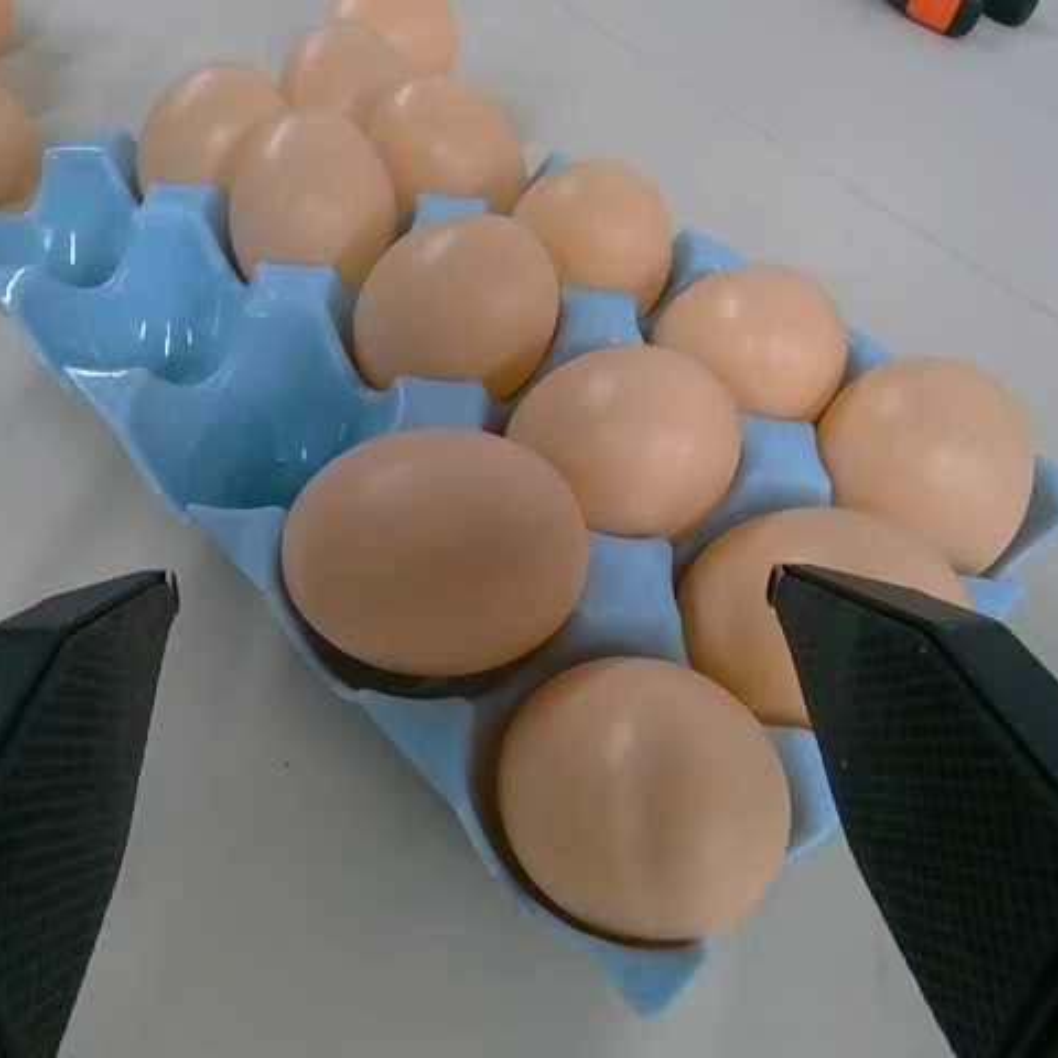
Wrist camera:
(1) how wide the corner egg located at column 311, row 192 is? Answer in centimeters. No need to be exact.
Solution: Close to 4cm.
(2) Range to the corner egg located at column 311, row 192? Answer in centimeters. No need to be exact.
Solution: 19cm.
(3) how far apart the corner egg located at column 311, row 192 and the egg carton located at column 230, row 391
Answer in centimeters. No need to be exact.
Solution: Around 5cm, point to point.
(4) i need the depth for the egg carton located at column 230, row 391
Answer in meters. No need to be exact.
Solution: Depth: 0.18m.
